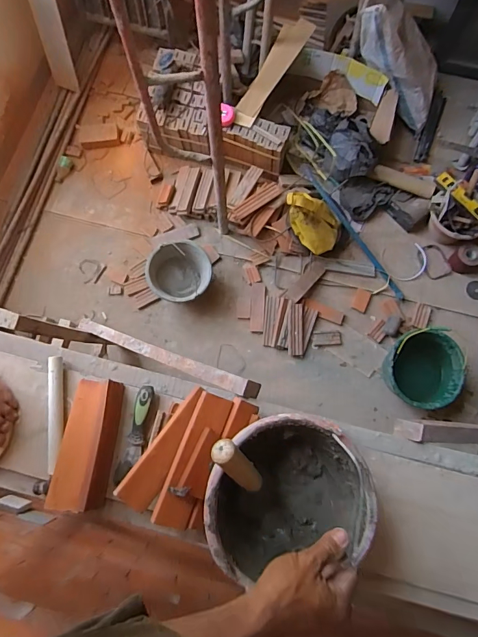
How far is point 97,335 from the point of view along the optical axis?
124.9cm

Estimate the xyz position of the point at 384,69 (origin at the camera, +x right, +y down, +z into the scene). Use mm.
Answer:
(664, -1137, 1824)

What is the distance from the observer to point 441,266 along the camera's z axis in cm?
184.5

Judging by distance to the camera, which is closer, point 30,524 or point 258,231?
point 30,524

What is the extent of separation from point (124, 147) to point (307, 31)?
1.049 metres

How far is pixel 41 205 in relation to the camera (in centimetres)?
201.4

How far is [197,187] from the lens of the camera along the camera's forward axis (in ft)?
6.292

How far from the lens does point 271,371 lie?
1.787 m

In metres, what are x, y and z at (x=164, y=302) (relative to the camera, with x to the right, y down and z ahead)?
(-0.348, -0.074, 1.874)

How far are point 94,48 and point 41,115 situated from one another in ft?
1.676

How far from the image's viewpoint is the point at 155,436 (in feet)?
2.301

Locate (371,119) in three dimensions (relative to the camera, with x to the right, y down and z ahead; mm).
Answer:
(671, -1014, 2035)

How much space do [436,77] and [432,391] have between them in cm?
164.8

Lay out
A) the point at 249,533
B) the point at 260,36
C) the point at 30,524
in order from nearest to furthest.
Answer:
1. the point at 249,533
2. the point at 30,524
3. the point at 260,36

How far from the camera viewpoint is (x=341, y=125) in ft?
5.979

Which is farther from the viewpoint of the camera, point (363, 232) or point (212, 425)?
point (363, 232)

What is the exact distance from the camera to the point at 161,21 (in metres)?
2.015

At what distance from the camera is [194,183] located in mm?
1953

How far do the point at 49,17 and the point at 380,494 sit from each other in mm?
2260

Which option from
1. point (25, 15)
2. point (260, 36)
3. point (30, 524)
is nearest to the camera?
point (30, 524)

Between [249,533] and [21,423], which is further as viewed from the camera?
[21,423]

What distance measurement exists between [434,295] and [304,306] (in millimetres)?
601

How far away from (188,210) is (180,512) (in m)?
1.513
